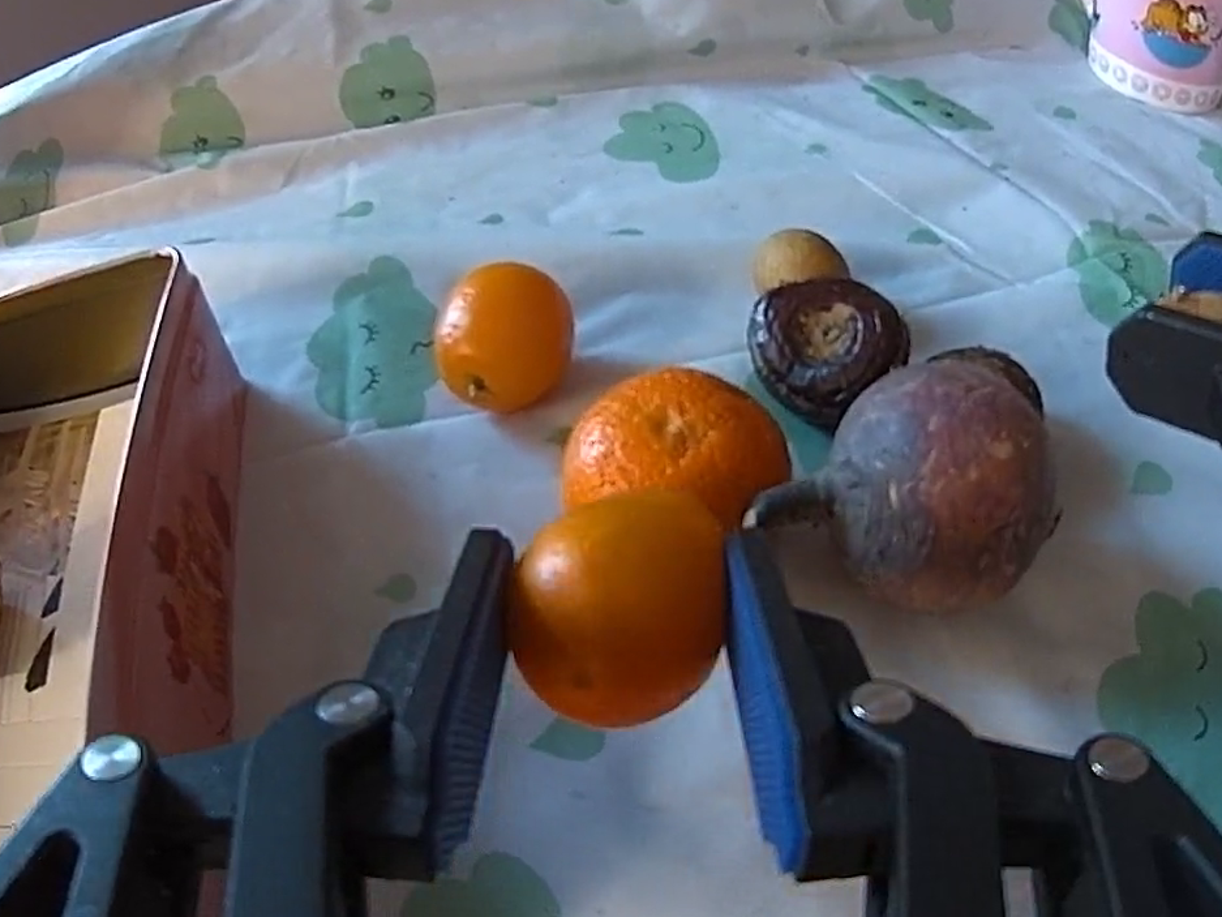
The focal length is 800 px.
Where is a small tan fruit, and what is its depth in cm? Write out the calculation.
Pixel: (802, 256)
Opposite edges: (752, 265), (837, 249)
Size in the image = sqrt((837 - 752)^2 + (265 - 249)^2) = 86 px
Real size ≈ 2.4 cm
Distance = focal length * real size / size in the image = 800 * 2.4 / 86 = 22.3 cm
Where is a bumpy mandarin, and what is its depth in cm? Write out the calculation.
Pixel: (674, 442)
Opposite edges: (570, 433), (790, 460)
Size in the image = sqrt((790 - 570)^2 + (460 - 433)^2) = 222 px
Real size ≈ 4.3 cm
Distance = focal length * real size / size in the image = 800 * 4.3 / 222 = 15.5 cm
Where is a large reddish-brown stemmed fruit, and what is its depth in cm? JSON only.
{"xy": [938, 491], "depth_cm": 12.4}
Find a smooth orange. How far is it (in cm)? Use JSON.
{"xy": [618, 612], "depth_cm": 10.3}
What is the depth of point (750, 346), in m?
0.196
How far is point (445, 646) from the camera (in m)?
0.088
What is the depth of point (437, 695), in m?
0.079
